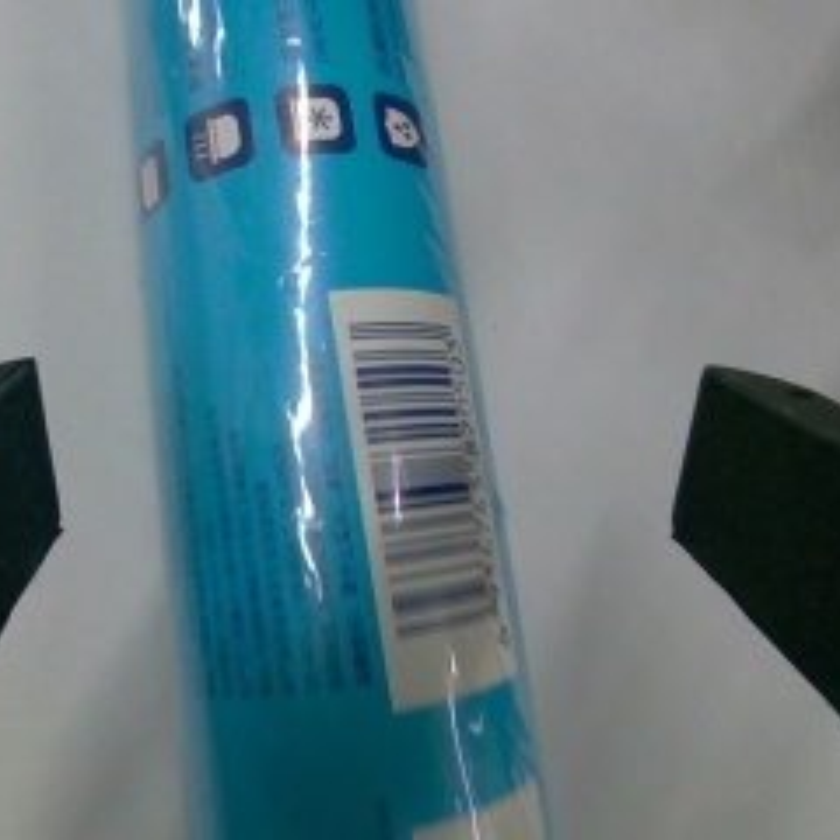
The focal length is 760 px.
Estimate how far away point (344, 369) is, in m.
0.11
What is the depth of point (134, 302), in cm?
17.0
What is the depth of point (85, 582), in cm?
15.8
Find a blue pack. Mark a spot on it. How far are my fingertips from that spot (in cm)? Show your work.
Where the fingertips would meet: pixel (383, 434), depth ≈ 11.2 cm
Blue pack: pixel (362, 743), depth ≈ 10.1 cm
Ahead = object depth - fingertip depth = 10.1 - 11.2 = -1.1 cm
Right of the fingertips ≈ -0.4 cm
Down from the fingertips ≈ 4.1 cm
Distance = √(ahead² + right² + down²) = √((-1.1)² + (-0.4)² + 4.1²) = 4.3 cm
